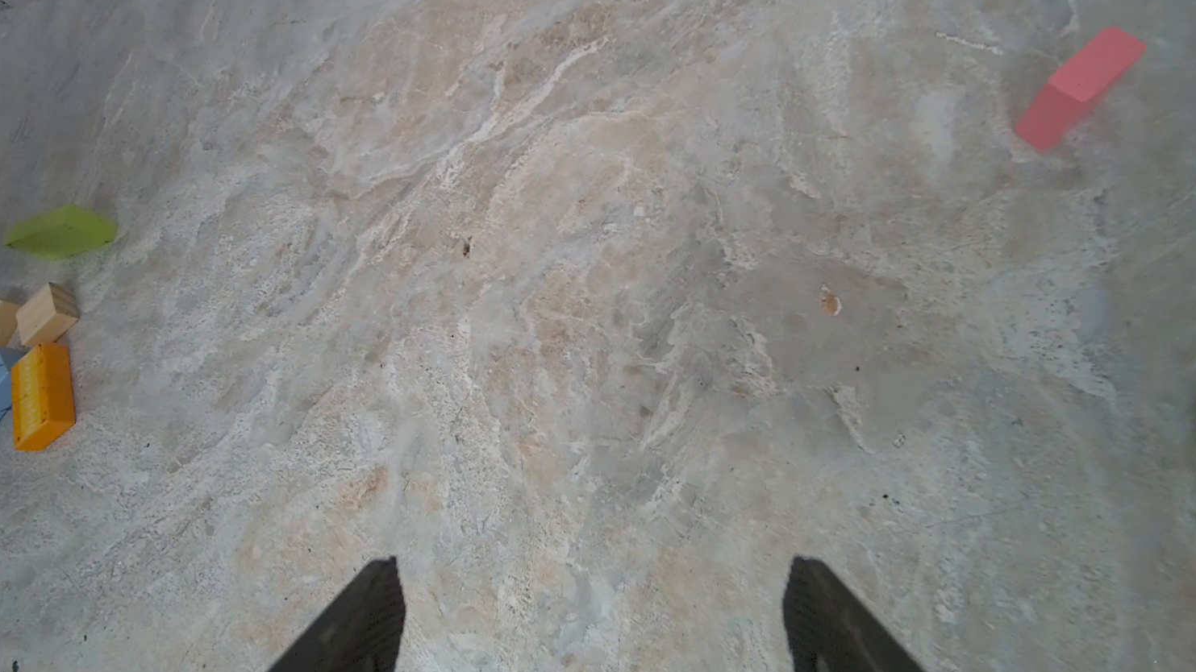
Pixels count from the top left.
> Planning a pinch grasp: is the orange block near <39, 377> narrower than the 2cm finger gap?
No.
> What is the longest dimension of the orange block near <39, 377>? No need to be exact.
Around 6cm.
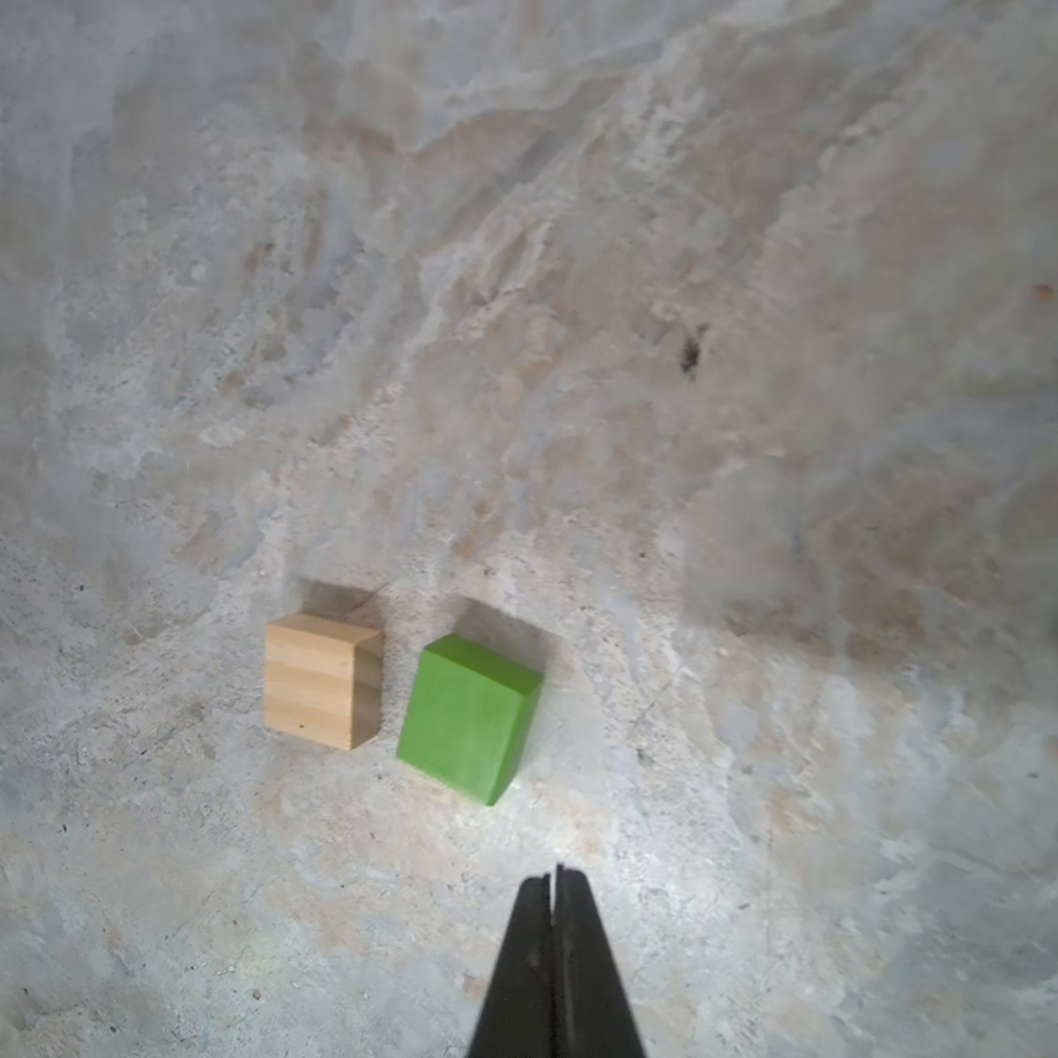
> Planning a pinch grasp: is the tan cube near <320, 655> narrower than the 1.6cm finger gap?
No.
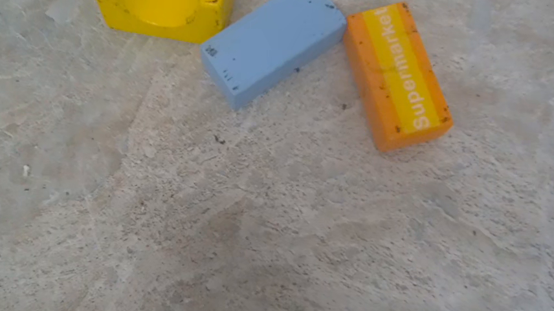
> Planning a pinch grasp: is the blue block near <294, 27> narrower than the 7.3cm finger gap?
Yes.
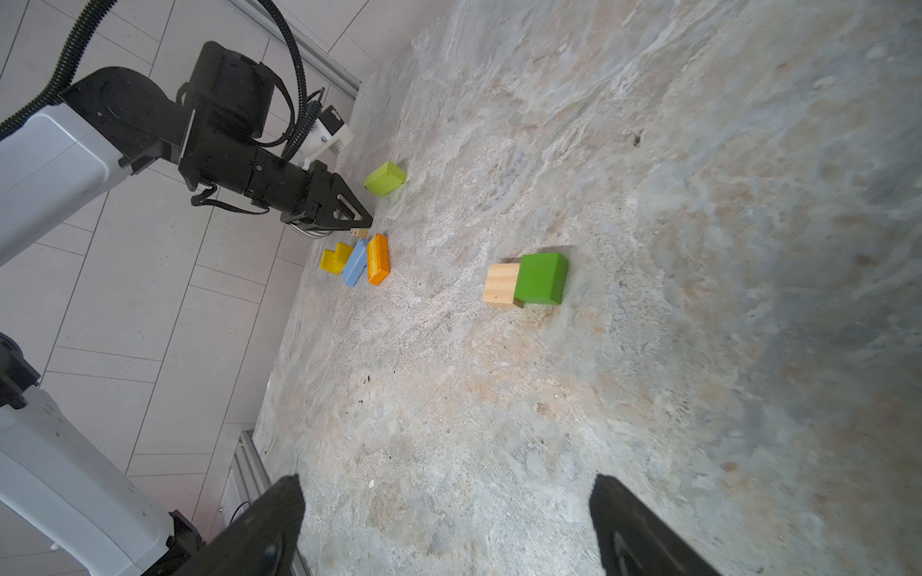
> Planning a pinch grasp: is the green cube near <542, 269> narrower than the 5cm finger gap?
Yes.
